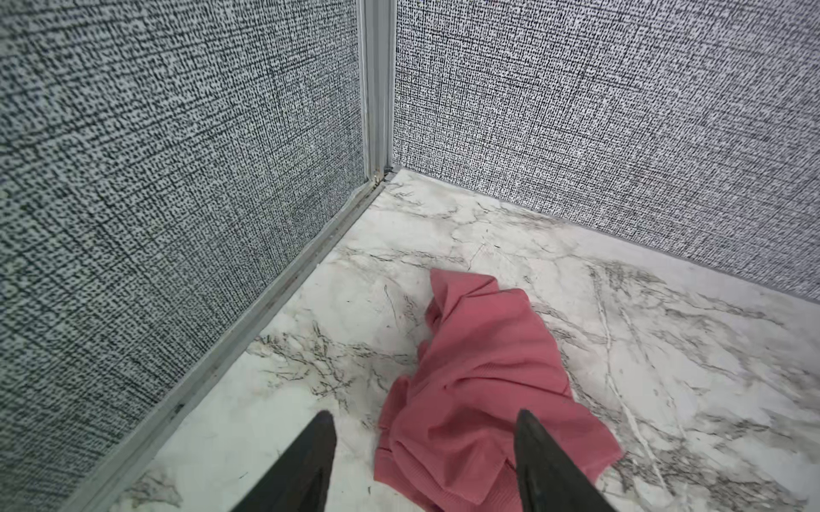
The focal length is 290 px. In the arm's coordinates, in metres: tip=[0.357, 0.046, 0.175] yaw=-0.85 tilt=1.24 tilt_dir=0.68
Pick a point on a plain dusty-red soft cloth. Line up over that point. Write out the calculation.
Plain dusty-red soft cloth: pixel (491, 370)
Going straight down, the gripper lands at: (395, 502)
Gap right in the picture ≈ 0.066 m
Gap up in the picture ≈ 0.068 m
Picture right, in the arm's axes = (cos(yaw), sin(yaw)) = (cos(-0.85), sin(-0.85)) = (0.660, -0.751)
Picture up, in the arm's axes = (-sin(yaw), cos(yaw)) = (0.751, 0.660)
Move = gap right · picture right + gap up · picture up = 0.066 · (0.660, -0.751) + 0.068 · (0.751, 0.660) = (0.095, -0.005) m
New position = tip + move = (0.357, 0.046) + (0.095, -0.005) = (0.452, 0.041) m
Length of the move = √(0.095² + (-0.005)²) = 0.095 m
Lined up to begin with (within 0.02 m)? 0.095 ≥ 0.02, so no
